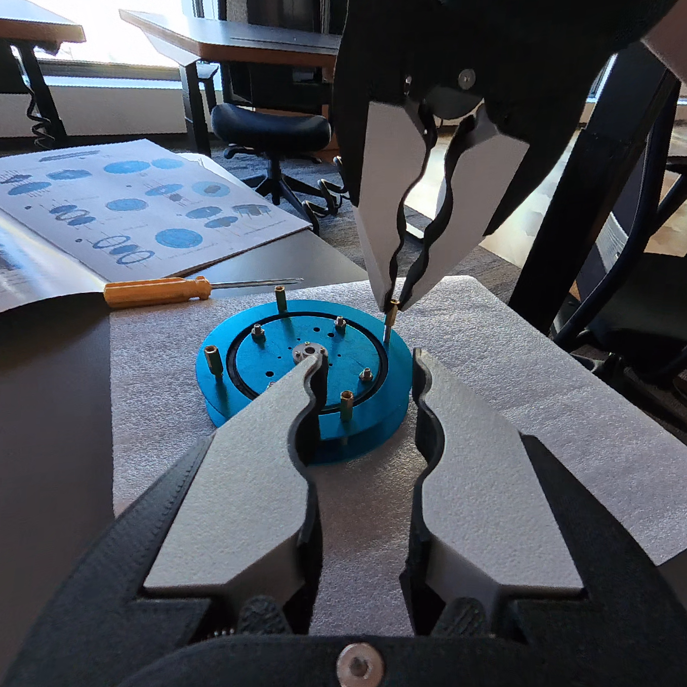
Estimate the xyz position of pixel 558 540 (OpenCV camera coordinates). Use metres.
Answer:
(0.038, 0.035, 0.063)

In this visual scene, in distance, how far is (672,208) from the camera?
3.476ft

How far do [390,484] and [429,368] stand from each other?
3.81 inches

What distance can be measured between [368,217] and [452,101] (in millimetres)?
55

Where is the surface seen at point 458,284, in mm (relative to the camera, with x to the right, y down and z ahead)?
(110, -52, 373)

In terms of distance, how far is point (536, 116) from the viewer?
154mm

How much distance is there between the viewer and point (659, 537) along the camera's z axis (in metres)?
0.173

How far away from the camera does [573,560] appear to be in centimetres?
6.0

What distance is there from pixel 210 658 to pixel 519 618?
43mm

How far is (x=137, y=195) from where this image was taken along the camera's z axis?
0.451m

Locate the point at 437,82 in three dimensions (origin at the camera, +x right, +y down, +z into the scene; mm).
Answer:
(34, -90, 150)

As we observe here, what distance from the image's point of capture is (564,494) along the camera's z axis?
0.072 metres

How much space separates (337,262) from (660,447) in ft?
0.970

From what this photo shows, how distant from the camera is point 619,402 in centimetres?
25.5

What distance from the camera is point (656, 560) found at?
0.164 metres

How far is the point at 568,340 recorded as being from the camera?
85.2 centimetres
